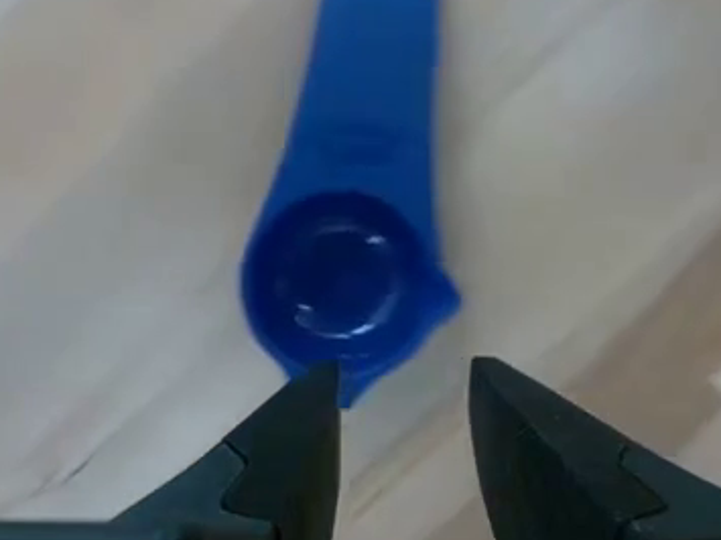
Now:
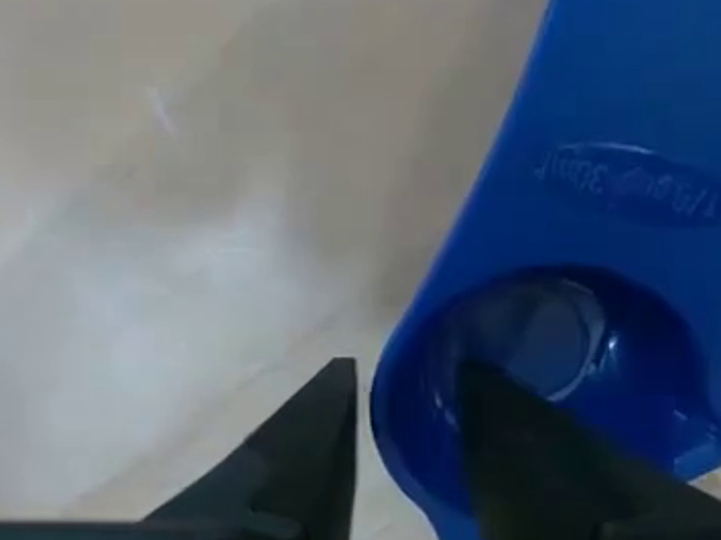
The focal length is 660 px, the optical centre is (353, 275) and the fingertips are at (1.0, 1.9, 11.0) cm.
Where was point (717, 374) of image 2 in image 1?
[431, 248]
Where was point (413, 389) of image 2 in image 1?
[268, 287]
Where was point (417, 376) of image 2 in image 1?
[270, 279]
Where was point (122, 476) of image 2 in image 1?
[81, 410]
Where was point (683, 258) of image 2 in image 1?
[394, 178]
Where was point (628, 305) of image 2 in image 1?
[380, 219]
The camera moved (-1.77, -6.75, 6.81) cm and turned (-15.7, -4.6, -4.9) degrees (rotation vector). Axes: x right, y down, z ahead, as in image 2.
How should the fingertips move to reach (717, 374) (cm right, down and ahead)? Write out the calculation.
Match in image 1: (431, 248)
Lens distortion: small
Without the rotation = (431, 248) rotated by (15.7, 4.6, 4.9) degrees = (501, 68)
Disparity in y = 68 - 374 = -306 px
Pixels from centre = 68 - 275 = -207 px
Depth = (focal length * move down - pixels from centre * move ahead) / disparity = (660 * (-6.75) - (-207) * 6.81) / (-306) = (-4455 - (-1409.67)) / (-306) = -3045.33 / (-306) = 10.0 cm
Right of the camera = (x - centre x) * depth / focal length = (717 - 353) * 10.0 / 660 = 5.5 cm
Down from the camera = (y - centre y) * depth / focal length = (374 - 275) * 10.0 / 660 = 1.5 cm
From the fingertips = (right, down, depth) - fingertips = (5.5, 1.5, 10.0) - (1.0, 1.9, 11.0) = (4.5, -0.4, -1.0) cm
If I closed now, would that point be between the fingertips? maybe
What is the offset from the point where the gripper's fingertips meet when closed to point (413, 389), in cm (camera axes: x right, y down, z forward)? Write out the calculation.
Match in image 1: (268, 287)
Lens distortion: small
Without the rotation = (268, 287) rotated by (15.7, 4.6, 4.9) degrees = (327, 98)
Disparity in y = 98 - 389 = -291 px
Pixels from centre = 98 - 275 = -177 px
Depth = (focal length * move down - pixels from centre * move ahead) / disparity = (660 * (-6.75) - (-177) * 6.81) / (-291) = (-4455 - (-1205.37)) / (-291) = -3249.63 / (-291) = 11.2 cm
Right of the camera = (x - centre x) * depth / focal length = (413 - 353) * 11.2 / 660 = 1.0 cm
Down from the camera = (y - centre y) * depth / focal length = (389 - 275) * 11.2 / 660 = 1.9 cm
From the fingertips = (right, down, depth) - fingertips = (1.0, 1.9, 11.2) - (1.0, 1.9, 11.0) = (0.0, 0.0, 0.2) cm
If I closed now, would that point be between the fingertips? yes
